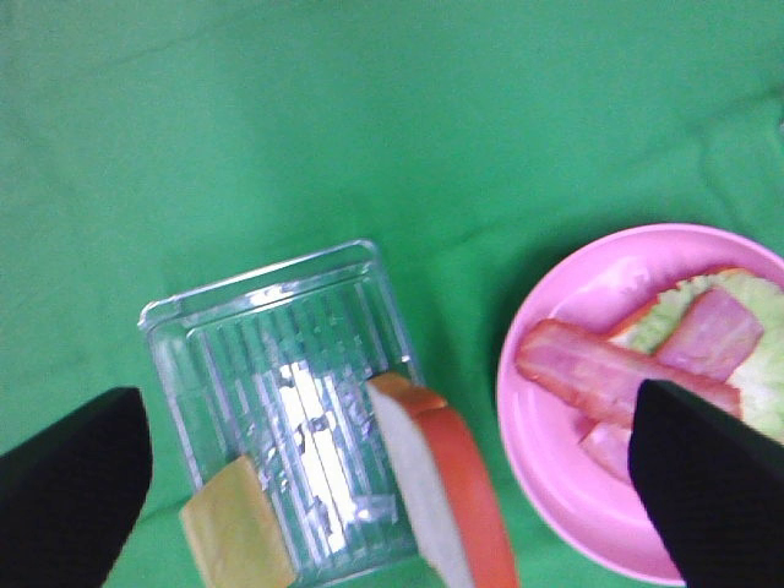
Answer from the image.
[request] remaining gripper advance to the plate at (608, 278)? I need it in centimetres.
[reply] Looks like 24.4 cm.
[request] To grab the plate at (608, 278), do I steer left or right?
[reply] Right for the plate at (608, 278).
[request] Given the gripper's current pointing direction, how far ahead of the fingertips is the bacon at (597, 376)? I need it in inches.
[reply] Approximately 7.9 in.
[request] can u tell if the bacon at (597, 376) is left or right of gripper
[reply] It's right for the bacon at (597, 376).
